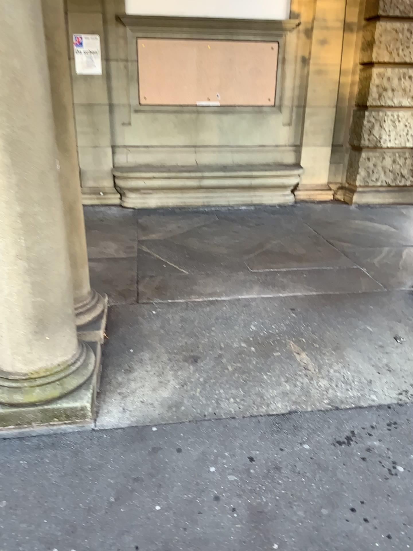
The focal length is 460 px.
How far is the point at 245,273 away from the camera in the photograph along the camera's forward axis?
389 centimetres

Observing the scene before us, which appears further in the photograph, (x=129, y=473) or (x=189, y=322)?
(x=189, y=322)

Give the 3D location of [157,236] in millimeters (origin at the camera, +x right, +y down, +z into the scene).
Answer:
(-526, -353, 4922)

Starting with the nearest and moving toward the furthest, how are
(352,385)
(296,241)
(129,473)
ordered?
(129,473)
(352,385)
(296,241)

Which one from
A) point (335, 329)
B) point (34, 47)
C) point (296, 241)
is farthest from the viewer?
point (296, 241)

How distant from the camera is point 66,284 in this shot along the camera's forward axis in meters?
2.11

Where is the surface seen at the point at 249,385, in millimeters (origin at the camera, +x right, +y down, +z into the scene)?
(240, 632, 2486)

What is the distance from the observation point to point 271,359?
107 inches

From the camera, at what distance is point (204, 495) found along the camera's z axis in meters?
1.82

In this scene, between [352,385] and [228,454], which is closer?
[228,454]

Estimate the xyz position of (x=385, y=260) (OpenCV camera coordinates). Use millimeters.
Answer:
(1645, -83, 4176)

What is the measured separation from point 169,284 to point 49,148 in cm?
193

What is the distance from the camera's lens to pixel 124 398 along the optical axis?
237cm

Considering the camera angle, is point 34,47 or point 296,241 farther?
point 296,241

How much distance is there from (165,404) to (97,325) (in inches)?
28.6

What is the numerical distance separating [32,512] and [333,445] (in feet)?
4.25

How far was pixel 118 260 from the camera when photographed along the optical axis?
13.8 feet

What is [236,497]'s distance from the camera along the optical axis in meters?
1.81

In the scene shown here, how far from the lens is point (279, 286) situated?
365cm

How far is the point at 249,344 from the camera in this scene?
2.86 m

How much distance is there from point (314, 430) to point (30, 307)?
1.43 meters

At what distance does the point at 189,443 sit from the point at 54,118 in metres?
1.53

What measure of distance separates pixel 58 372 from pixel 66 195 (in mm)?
860
